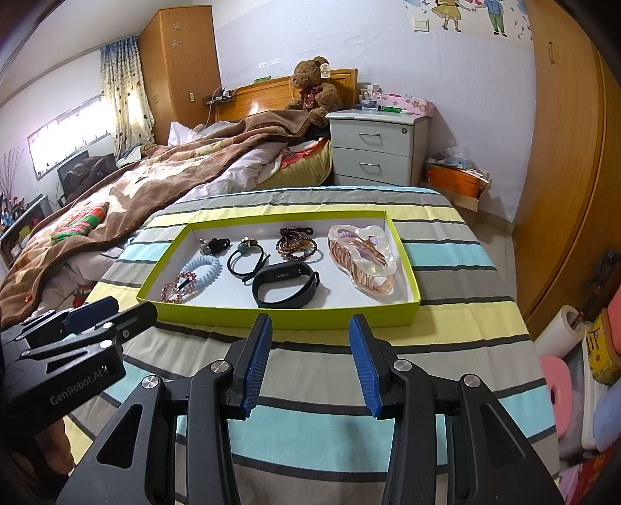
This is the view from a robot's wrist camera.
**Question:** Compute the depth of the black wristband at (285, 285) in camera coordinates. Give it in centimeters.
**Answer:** 24.3

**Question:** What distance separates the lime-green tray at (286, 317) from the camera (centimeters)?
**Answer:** 18.8

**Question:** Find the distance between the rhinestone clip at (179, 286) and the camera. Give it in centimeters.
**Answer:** 23.9

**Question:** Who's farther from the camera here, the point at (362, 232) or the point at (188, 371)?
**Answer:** point at (362, 232)

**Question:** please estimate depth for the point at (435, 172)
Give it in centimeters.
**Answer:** 100.0

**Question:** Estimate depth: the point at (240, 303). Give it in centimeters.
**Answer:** 23.0

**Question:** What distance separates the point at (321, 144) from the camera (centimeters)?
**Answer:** 105.4

